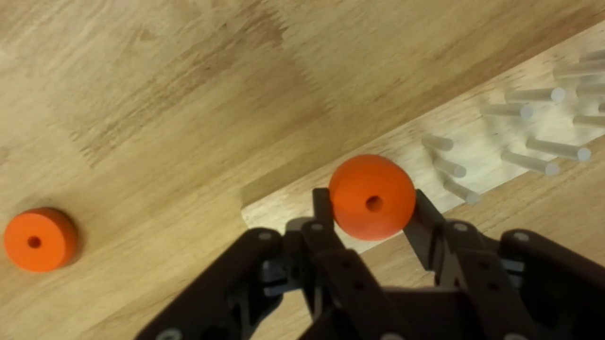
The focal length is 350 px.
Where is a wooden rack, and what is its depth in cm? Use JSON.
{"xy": [279, 203], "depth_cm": 18.9}
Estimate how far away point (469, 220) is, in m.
0.202
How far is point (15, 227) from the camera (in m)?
0.194
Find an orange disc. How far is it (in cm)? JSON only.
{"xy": [363, 179], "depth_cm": 14.7}
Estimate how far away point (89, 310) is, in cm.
21.4
